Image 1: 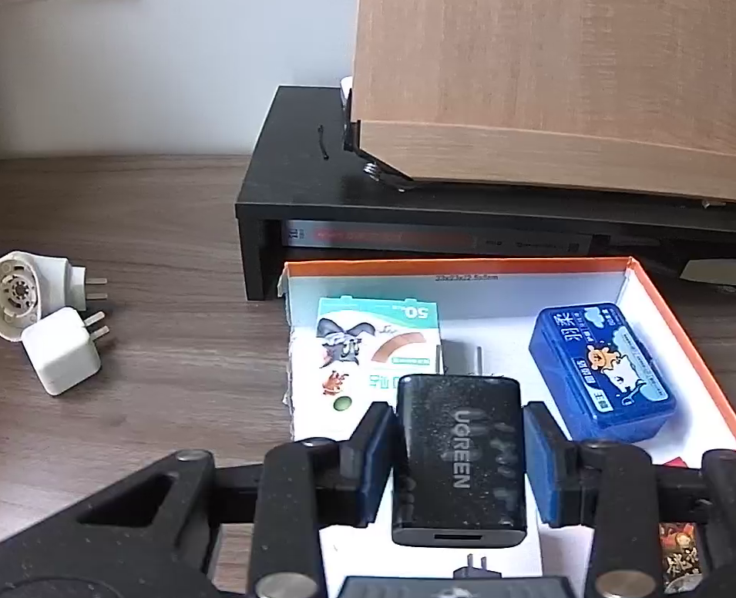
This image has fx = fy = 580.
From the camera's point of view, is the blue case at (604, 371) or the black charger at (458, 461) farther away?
the blue case
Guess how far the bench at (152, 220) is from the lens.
approx. 44.8 cm
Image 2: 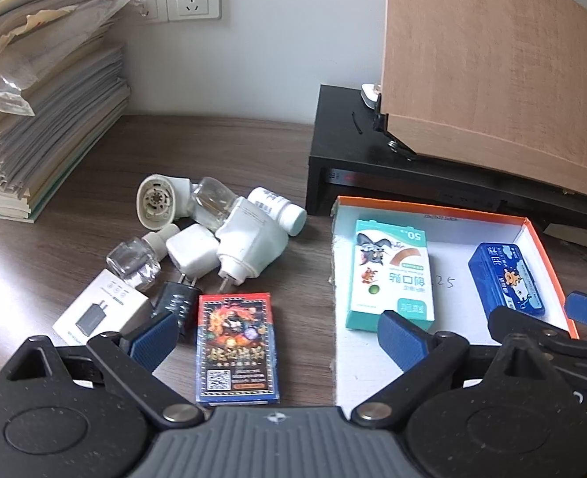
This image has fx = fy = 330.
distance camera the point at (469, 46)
approx. 27.6 cm
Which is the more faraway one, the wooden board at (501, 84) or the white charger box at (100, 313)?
the wooden board
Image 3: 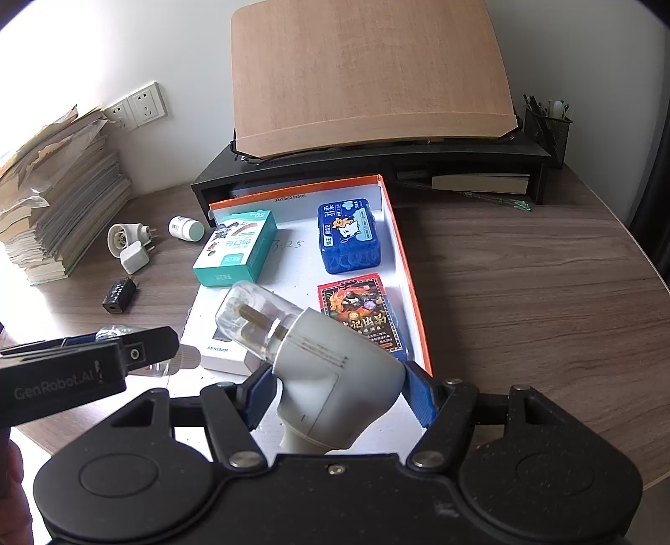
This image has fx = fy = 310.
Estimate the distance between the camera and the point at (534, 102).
approx. 36.6 cm
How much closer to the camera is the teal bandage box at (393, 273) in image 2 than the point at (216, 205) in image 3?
11.7 cm
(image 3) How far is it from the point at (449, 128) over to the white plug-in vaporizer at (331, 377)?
approx. 35.5 cm
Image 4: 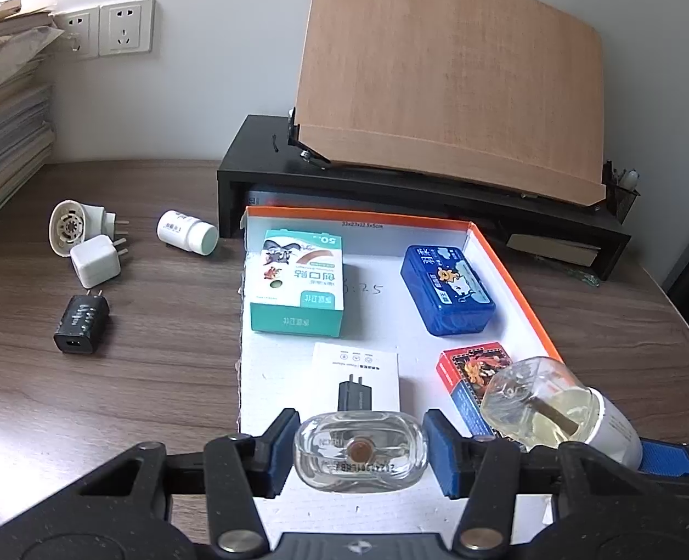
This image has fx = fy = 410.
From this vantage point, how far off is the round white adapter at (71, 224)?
approx. 34.2 cm
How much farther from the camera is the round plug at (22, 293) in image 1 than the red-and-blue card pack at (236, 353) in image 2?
9.9 cm
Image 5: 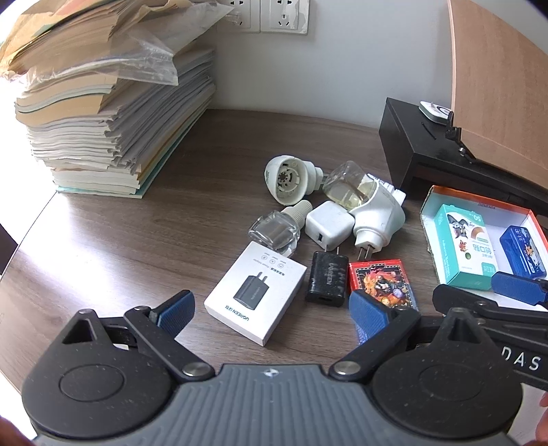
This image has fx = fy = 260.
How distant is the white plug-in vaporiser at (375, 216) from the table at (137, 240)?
approx. 26.4 cm
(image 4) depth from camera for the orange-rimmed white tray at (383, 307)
approx. 35.6 cm
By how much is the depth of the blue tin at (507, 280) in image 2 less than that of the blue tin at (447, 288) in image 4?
7.2 cm
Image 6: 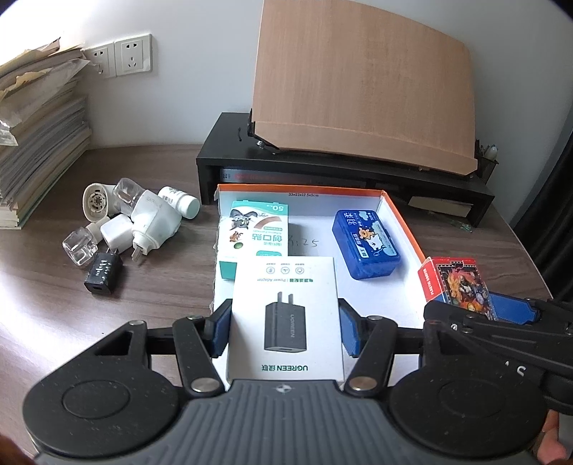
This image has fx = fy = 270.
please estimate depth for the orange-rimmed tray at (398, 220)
approx. 32.1 cm
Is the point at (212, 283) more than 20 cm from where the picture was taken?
yes
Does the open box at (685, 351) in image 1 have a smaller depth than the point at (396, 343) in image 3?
no
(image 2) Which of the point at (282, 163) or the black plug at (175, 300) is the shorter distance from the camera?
the black plug at (175, 300)
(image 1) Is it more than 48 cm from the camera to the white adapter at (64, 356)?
no
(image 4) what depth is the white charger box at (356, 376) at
approx. 25.9 cm
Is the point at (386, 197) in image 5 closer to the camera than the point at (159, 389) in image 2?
no
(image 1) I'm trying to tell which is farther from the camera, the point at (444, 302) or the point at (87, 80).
the point at (87, 80)
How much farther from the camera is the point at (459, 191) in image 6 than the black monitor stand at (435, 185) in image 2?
5.5 cm
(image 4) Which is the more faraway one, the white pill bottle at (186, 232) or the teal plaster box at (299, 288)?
the white pill bottle
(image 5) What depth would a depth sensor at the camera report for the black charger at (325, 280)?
approx. 22.1 cm
